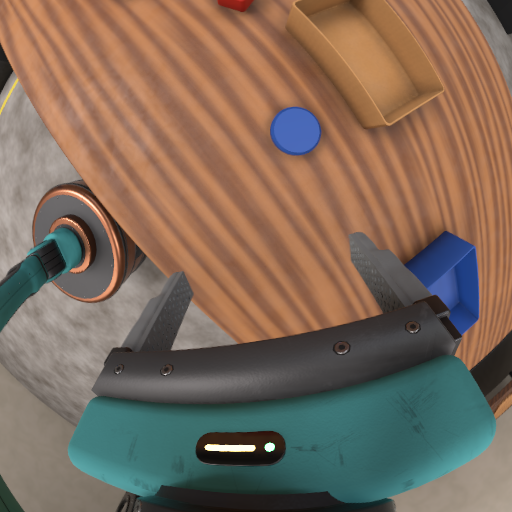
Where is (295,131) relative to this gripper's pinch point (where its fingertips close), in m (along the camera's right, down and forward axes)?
(0.061, -0.219, 0.209)

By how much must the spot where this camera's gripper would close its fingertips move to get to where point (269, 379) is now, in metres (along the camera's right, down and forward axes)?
(-0.003, 0.024, -0.100)

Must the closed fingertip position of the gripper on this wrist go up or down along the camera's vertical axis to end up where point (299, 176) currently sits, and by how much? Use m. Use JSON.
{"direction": "up", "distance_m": 0.154}

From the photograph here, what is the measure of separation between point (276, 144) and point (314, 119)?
82mm

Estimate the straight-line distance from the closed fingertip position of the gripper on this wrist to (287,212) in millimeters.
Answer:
310

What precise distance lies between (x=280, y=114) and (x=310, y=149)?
3.17 inches

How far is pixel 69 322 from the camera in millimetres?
1555

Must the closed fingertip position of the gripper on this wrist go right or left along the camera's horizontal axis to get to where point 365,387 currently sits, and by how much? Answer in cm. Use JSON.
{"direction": "right", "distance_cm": 1.7}

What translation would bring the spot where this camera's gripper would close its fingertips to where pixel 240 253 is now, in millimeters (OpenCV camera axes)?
(-38, -12, 323)

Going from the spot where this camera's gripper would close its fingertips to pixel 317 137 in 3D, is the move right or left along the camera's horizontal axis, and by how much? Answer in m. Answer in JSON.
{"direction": "right", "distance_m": 0.100}

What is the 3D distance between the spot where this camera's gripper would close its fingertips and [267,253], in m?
0.33

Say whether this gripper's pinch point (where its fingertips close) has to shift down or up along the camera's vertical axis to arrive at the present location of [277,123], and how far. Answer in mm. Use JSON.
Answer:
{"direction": "up", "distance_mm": 231}

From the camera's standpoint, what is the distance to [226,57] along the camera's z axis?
1.048ft

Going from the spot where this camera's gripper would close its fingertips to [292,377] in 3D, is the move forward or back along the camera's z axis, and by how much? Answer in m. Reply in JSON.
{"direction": "back", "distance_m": 0.101}

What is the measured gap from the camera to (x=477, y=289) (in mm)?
419

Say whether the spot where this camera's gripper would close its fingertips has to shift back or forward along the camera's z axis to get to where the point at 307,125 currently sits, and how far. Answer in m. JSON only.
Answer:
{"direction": "forward", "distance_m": 0.205}

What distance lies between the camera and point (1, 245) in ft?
4.06

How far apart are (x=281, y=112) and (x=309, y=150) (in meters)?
0.08

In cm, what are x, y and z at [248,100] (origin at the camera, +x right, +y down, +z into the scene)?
(-1.3, -27.7, 35.7)

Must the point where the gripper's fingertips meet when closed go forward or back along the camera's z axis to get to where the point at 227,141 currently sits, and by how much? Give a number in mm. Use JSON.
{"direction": "forward", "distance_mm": 235}
